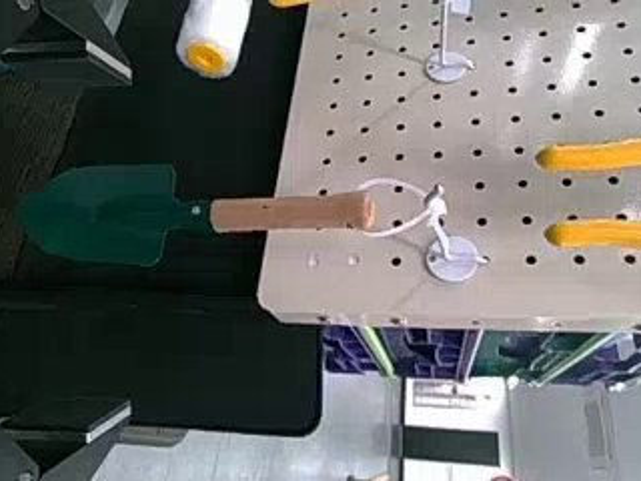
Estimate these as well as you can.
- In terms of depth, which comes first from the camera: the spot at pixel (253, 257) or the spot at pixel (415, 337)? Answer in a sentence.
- Of the spot at pixel (415, 337) and the spot at pixel (253, 257), the one nearer the lens is the spot at pixel (253, 257).
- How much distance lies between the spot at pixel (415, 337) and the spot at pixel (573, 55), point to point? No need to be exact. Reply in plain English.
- Straight-line distance, the spot at pixel (415, 337) to the spot at pixel (573, 55): 28 cm.
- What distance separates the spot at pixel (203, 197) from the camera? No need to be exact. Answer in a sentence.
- The scene depth at the spot at pixel (203, 197) is 39 cm.
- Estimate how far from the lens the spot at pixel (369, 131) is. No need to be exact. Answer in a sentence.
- From the lens, the spot at pixel (369, 131) is about 35 cm away.
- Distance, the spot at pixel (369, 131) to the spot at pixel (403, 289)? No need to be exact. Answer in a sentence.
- A string stretched from the spot at pixel (369, 131) to the spot at pixel (403, 289) would measure 14 cm.
